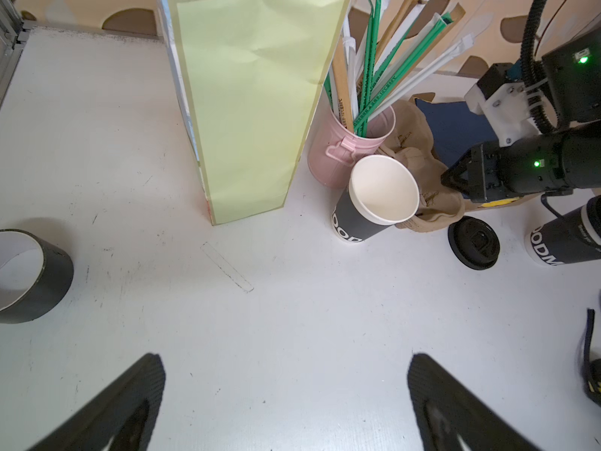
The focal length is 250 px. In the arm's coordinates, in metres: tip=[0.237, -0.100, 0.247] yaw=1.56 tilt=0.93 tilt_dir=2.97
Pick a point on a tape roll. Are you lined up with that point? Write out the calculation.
Tape roll: pixel (2, 277)
Spot straight below the gripper: (243, 361)
Offset right in the image ≈ -0.279 m
Offset up in the image ≈ 0.084 m
Image right, in the arm's axes = (cos(yaw), sin(yaw)) = (cos(1.56), sin(1.56)) = (0.011, 1.000)
Image up, in the arm's axes = (-sin(yaw), cos(yaw)) = (-1.000, 0.011)
Move = offset right * image right + offset up * image up = -0.279 * (0.011, 1.000) + 0.084 * (-1.000, 0.011) = (-0.087, -0.278) m
New position = tip + move = (0.237, -0.100) + (-0.087, -0.278) = (0.150, -0.378) m
Distance to move = sqrt((-0.087)^2 + (-0.278)^2) = 0.291 m
Lined up (within 0.02 m)? 0.291 >= 0.02, so no
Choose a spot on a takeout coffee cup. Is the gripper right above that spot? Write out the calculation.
Takeout coffee cup: pixel (377, 203)
Spot straight below the gripper: (243, 361)
Offset right in the image ≈ 0.139 m
Offset up in the image ≈ 0.155 m
Image right, in the arm's axes = (cos(yaw), sin(yaw)) = (cos(1.56), sin(1.56)) = (0.011, 1.000)
Image up, in the arm's axes = (-sin(yaw), cos(yaw)) = (-1.000, 0.011)
Move = offset right * image right + offset up * image up = 0.139 * (0.011, 1.000) + 0.155 * (-1.000, 0.011) = (-0.153, 0.141) m
New position = tip + move = (0.237, -0.100) + (-0.153, 0.141) = (0.084, 0.041) m
Distance to move = sqrt((-0.153)^2 + 0.141^2) = 0.208 m
Lined up (within 0.02 m)? 0.208 >= 0.02, so no
